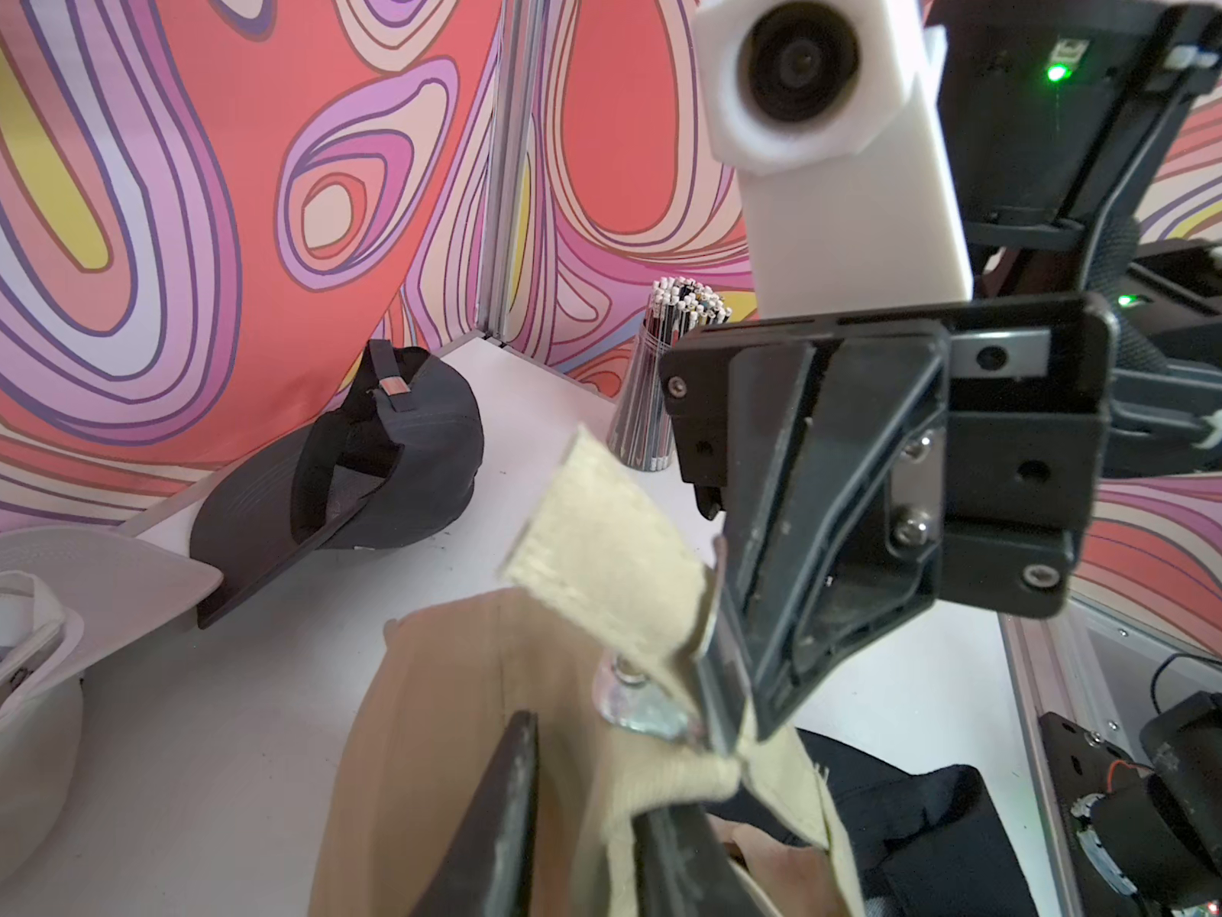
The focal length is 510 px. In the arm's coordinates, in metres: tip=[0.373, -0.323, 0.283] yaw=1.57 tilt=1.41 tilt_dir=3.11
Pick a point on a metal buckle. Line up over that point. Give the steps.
Metal buckle: at (636, 708)
Spot straight below the gripper: (580, 740)
Offset right in the picture ≈ 0.003 m
Offset up in the picture ≈ -0.007 m (as if seen from straight overhead; perspective puts the point's pixel above the landing spot)
Picture right, in the arm's axes = (cos(yaw), sin(yaw)) = (cos(1.57), sin(1.57)) = (0.001, 1.000)
Picture up, in the arm's axes = (-sin(yaw), cos(yaw)) = (-1.000, 0.001)
Move = offset right · picture right + offset up · picture up = 0.003 · (0.001, 1.000) + (-0.007) · (-1.000, 0.001) = (0.007, 0.003) m
New position = tip + move = (0.373, -0.323) + (0.007, 0.003) = (0.380, -0.320) m
Length of the move = √(0.007² + 0.003²) = 0.008 m
Lined up before the move (within 0.02 m)? 0.008 < 0.02, so yes
